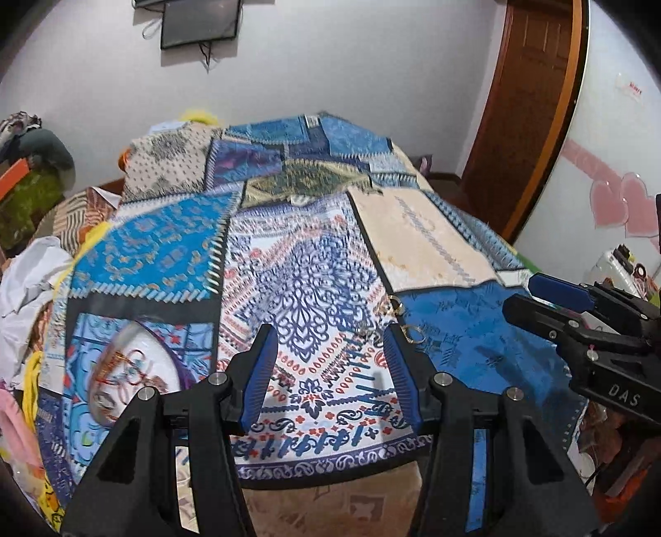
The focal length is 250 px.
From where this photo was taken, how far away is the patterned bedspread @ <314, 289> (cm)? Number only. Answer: 20.4
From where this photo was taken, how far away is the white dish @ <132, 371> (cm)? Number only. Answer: 14.1
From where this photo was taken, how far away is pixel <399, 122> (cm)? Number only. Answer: 151.0
